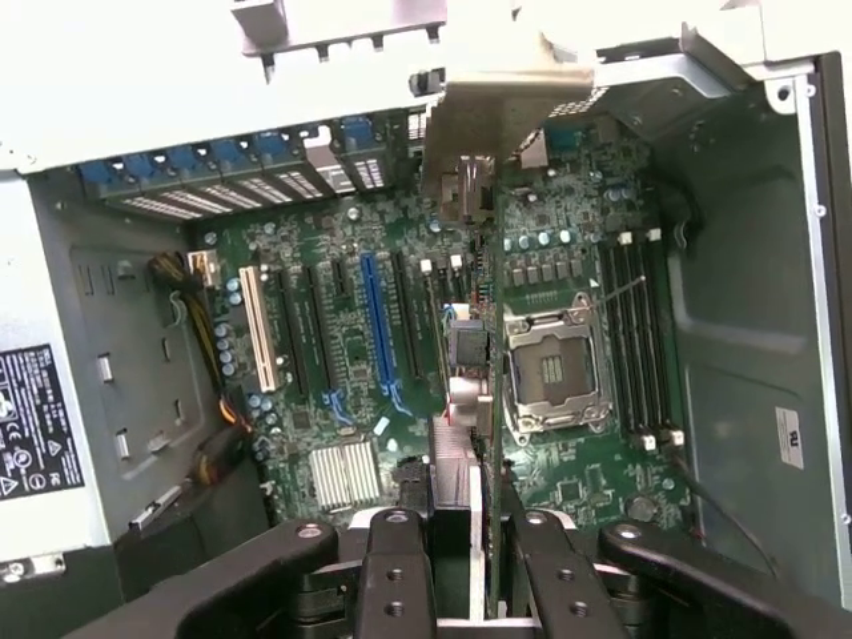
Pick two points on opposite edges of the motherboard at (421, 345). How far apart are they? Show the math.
Real size: about 31.8 cm
Edge pixels: (221, 366), (670, 321)
Size in pixels = sqrt((670 - 221)^2 + (366 - 321)^2) = 451 px
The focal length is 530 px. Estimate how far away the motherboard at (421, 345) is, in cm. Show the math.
Depth = focal length * real size / size in pixels = 530 * 31.8 / 451 = 37.4 cm
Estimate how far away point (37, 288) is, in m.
0.221
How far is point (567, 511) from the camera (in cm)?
38.2
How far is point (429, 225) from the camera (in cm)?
36.3
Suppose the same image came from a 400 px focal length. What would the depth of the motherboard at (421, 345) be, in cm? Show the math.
Depth = focal length * real size / size in pixels = 400 * 31.8 / 451 = 28.2 cm
